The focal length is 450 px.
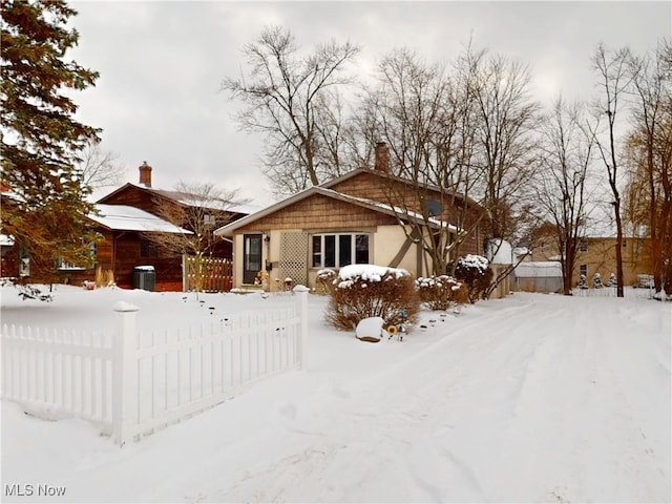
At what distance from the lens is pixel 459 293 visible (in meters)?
13.9

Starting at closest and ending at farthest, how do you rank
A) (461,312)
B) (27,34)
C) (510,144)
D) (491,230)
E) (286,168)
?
(27,34), (461,312), (510,144), (491,230), (286,168)

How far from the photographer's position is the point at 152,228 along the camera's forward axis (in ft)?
79.7

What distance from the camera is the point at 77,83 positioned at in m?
9.23

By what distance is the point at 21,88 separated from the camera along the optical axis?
891 centimetres

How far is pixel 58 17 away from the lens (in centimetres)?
935

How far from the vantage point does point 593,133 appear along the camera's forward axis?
2794cm

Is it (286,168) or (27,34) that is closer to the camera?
(27,34)

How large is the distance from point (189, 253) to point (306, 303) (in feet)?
66.6

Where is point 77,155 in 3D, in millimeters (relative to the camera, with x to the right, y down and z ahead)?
(-5754, -2136, 9898)

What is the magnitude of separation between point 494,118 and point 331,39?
13.7m

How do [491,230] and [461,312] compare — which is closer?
[461,312]

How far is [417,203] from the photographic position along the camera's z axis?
61.8 feet

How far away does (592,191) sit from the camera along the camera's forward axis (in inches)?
1196

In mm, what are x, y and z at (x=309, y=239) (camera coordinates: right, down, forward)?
(-1091, -492, 18141)

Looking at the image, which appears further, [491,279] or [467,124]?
[491,279]

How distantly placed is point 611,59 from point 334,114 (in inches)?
635

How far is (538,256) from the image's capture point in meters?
50.7

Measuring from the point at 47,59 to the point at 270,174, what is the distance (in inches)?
843

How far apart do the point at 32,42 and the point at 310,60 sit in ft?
68.7

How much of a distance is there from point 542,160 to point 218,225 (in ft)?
59.5

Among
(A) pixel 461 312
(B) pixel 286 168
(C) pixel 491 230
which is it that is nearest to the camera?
(A) pixel 461 312

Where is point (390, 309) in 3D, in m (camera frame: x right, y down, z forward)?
(1.12, 1.19, 9.23)
